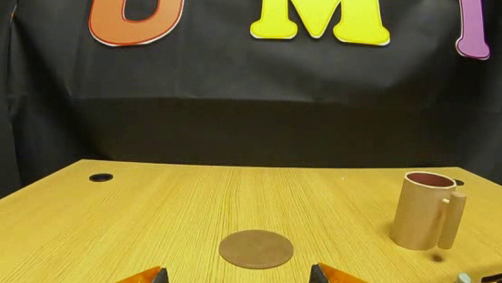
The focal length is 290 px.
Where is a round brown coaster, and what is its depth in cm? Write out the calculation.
Pixel: (256, 249)
Opposite edges: (219, 249), (293, 249)
Apparent span = 293 − 219 = 74 px
Physical span ≈ 8.3 cm
Distance from the camera = focal length × physical span / apparent span = 290 × 8.3 / 74 = 32.5 cm
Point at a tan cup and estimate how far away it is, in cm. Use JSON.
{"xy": [430, 208], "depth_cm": 27.7}
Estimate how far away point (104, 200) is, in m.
0.428
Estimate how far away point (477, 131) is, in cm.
63.3
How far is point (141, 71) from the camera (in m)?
0.661
